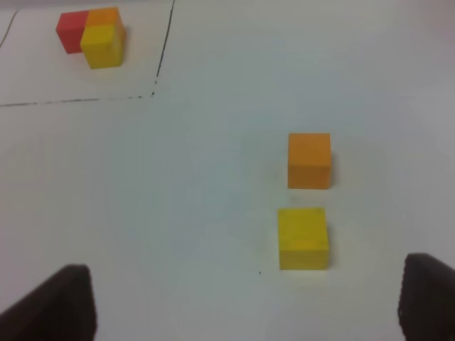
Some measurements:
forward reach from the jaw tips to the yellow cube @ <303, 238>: 209 mm
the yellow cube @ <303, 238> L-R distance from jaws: 66 mm to the right
